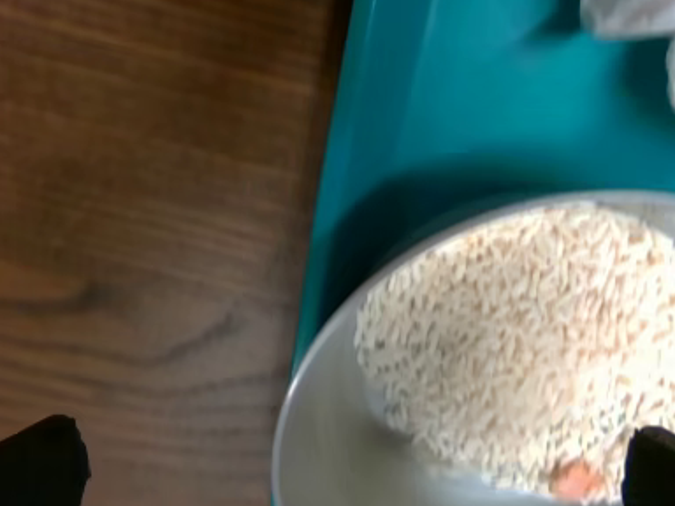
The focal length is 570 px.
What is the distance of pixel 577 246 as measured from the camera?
13.1cm

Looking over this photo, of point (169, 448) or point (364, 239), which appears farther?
point (169, 448)

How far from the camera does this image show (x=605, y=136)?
13.3 cm

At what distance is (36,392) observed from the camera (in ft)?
0.557

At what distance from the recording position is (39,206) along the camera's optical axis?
0.149 meters

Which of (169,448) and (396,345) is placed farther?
(169,448)

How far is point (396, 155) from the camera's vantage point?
0.135 metres

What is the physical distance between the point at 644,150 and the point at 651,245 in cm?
2.4

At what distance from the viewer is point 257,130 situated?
0.139 metres

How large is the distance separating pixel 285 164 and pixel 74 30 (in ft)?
0.188

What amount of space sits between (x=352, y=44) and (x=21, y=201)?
0.310 ft

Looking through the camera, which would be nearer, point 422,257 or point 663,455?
point 663,455

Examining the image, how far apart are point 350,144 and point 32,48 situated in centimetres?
7.9

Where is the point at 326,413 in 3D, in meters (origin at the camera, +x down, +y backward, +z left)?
(0.038, -0.135, 0.003)

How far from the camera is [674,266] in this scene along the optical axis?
0.129 metres

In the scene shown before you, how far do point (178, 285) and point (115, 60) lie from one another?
0.192ft

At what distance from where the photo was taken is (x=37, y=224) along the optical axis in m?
0.151

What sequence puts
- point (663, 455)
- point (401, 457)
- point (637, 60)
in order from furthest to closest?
point (401, 457) > point (637, 60) > point (663, 455)

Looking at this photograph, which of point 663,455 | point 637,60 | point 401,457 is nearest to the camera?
point 663,455

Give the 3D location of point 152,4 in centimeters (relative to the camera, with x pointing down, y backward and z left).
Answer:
(-5.7, -13.0, 4.2)

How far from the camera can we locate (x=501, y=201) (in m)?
0.139

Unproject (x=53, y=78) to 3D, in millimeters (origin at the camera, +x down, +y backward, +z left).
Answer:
(-42, -137, 68)

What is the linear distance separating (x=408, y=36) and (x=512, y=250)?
0.054 meters
